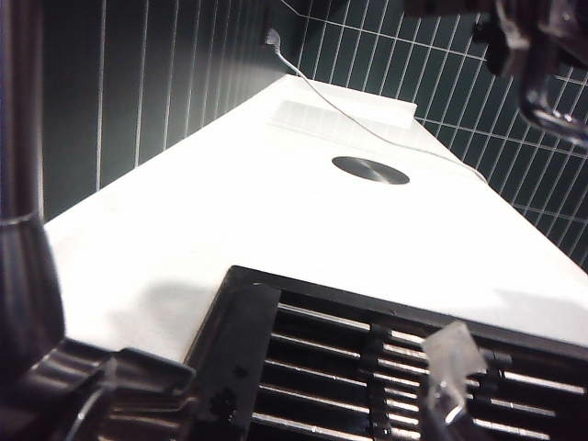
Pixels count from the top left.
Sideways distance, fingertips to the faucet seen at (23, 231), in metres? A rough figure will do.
left 0.08 metres
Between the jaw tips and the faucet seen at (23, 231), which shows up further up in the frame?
the faucet seen at (23, 231)
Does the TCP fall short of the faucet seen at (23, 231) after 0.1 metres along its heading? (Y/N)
N
